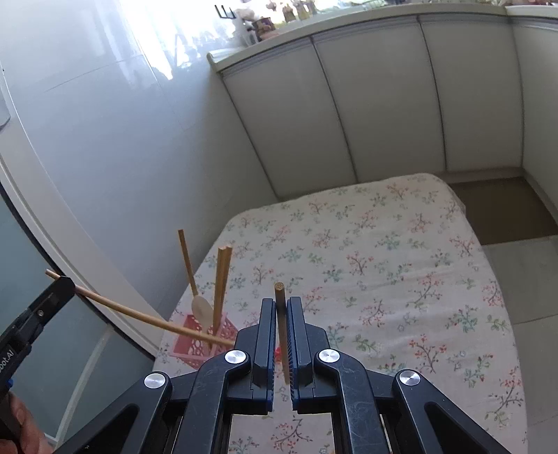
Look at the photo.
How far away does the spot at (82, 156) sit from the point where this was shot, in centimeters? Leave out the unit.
42.7
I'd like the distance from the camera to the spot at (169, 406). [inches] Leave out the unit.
2.0
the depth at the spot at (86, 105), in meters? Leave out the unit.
0.422
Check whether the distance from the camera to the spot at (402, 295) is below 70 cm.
Yes.
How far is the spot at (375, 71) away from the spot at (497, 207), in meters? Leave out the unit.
0.700
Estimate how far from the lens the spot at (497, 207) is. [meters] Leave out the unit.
0.757
